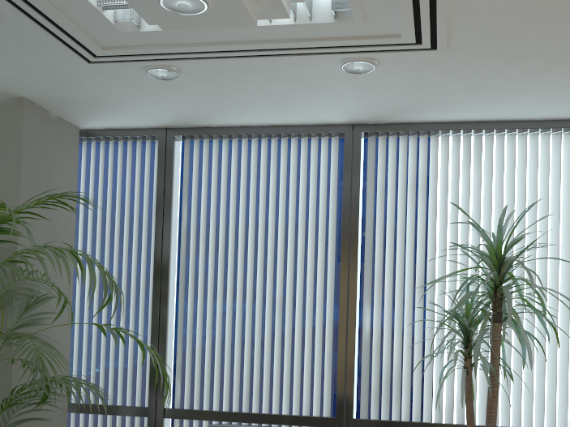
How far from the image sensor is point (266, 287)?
5.72 metres

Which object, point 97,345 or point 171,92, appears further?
point 97,345

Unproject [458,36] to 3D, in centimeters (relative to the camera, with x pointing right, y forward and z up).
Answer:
(92, 391, 93)

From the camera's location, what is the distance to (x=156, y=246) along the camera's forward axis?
5801mm

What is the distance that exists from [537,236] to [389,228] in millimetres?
1105

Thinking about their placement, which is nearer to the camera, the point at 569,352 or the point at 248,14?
the point at 248,14

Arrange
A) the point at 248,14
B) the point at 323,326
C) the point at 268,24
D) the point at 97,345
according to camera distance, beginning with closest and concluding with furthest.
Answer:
the point at 248,14 < the point at 268,24 < the point at 323,326 < the point at 97,345

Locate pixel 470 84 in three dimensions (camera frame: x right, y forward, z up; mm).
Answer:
(1180, 4639, 811)

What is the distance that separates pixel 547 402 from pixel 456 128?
2.15 metres

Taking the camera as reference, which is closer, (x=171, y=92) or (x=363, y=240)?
(x=171, y=92)

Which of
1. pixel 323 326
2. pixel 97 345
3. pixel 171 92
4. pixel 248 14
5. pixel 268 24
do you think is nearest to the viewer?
pixel 248 14

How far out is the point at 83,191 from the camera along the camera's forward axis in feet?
20.1

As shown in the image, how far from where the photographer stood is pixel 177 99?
5188mm

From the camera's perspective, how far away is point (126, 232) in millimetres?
5990

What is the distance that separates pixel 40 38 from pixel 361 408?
3365mm

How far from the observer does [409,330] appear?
5.37 m

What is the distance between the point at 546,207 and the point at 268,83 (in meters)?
2.25

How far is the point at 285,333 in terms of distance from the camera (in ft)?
18.4

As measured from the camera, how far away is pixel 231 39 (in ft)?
13.4

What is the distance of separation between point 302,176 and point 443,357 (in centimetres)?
180

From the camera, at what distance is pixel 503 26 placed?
12.4ft

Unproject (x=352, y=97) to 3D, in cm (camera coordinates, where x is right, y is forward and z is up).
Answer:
(46, 499, 78)

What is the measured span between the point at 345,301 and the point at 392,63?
1.89 meters
